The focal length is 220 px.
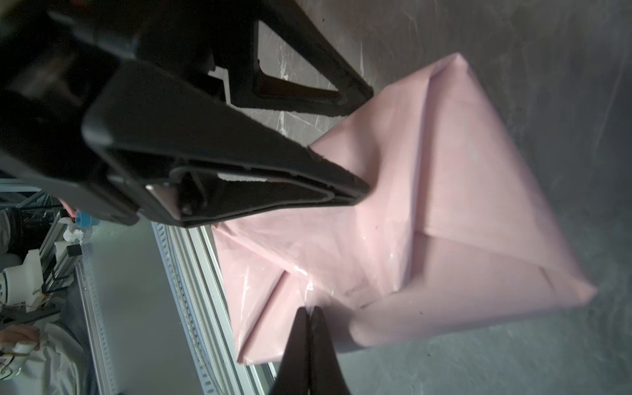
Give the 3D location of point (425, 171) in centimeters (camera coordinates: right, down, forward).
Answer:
(3.9, -0.6, 7.5)

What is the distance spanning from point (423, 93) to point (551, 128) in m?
0.152

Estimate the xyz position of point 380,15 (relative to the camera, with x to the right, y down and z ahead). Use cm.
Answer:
(6.7, -15.5, 21.0)

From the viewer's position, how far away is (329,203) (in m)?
0.090

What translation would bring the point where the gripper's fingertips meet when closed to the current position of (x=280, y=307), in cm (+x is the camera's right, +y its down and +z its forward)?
(-1.3, 0.1, 1.0)

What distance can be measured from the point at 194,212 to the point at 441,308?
95mm

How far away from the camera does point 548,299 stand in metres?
0.060

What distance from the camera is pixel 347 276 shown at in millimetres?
87

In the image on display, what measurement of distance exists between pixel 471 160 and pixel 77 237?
84.0 centimetres

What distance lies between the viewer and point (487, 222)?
0.065 meters

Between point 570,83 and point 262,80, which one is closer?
point 262,80

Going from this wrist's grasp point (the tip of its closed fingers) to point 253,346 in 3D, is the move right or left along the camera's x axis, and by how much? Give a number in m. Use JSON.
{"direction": "left", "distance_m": 0.026}

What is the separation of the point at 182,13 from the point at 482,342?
0.861 feet

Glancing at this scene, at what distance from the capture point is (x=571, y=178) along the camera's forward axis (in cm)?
14.9

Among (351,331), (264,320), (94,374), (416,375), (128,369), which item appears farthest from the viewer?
(94,374)

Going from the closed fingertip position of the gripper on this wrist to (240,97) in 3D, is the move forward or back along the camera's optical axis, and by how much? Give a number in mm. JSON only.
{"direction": "forward", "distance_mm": 31}

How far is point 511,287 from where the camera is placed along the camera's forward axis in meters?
0.063

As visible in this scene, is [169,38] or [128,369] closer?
[169,38]

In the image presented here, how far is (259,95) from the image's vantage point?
0.401 feet

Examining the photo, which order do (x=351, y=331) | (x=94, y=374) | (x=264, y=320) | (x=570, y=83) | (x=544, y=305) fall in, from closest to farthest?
(x=544, y=305)
(x=351, y=331)
(x=264, y=320)
(x=570, y=83)
(x=94, y=374)

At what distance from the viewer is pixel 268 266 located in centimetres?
10.7

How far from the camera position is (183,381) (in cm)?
36.8

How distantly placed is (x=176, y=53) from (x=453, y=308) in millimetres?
119

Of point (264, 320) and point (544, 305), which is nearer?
point (544, 305)

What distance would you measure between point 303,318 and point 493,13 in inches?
9.40

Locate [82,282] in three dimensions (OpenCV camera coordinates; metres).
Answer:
(-0.610, 0.231, 0.595)

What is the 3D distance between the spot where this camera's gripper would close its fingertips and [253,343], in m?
0.036
